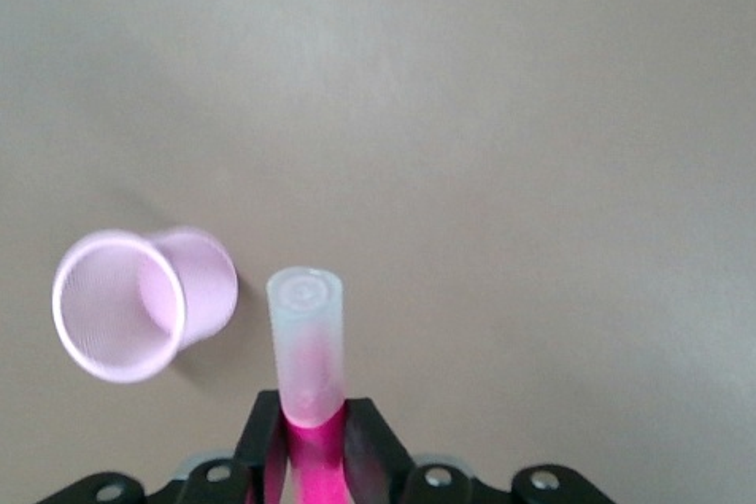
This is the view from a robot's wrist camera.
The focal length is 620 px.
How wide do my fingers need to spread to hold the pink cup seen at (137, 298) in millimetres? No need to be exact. 87 millimetres
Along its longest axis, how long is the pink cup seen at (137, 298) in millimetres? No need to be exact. 123 millimetres
